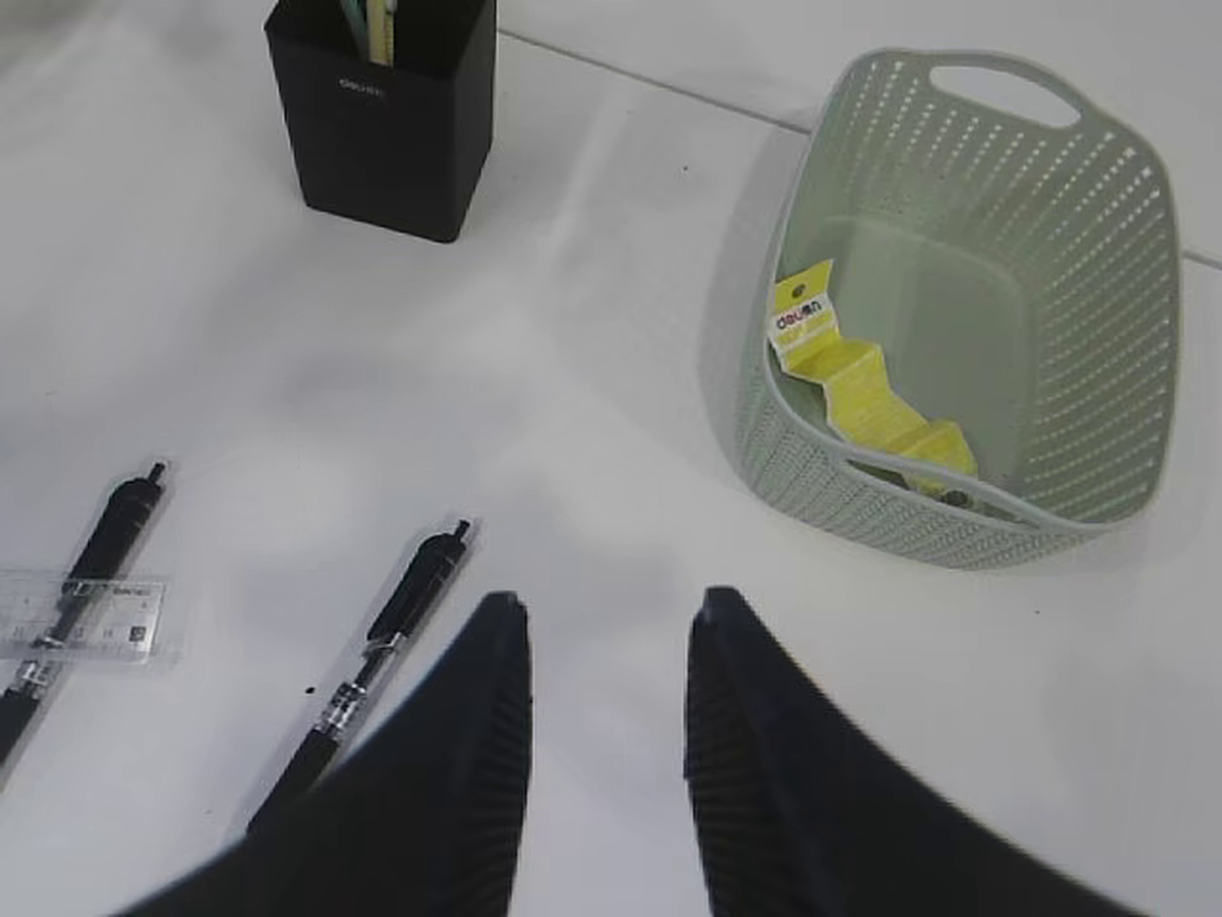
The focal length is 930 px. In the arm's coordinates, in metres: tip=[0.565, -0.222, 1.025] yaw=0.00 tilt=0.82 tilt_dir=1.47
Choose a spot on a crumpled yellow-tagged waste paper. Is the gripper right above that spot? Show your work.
Crumpled yellow-tagged waste paper: at (850, 383)
Going straight down, the gripper lands at: (521, 741)
Gap right in the image ≈ 0.144 m
Gap up in the image ≈ 0.151 m
Image right, in the arm's axes = (cos(yaw), sin(yaw)) = (cos(0.00), sin(0.00)) = (1.000, 0.000)
Image up, in the arm's axes = (-sin(yaw), cos(yaw)) = (0.000, 1.000)
Move = gap right × image right + gap up × image up = 0.144 × (1.000, 0.000) + 0.151 × (0.000, 1.000) = (0.144, 0.151) m
Target = tip + move = (0.565, -0.222) + (0.144, 0.151) = (0.709, -0.071) m
Distance to move = √(0.144² + 0.151²) = 0.209 m
Lined up (within 0.02 m)? 0.209 ≥ 0.02, so no
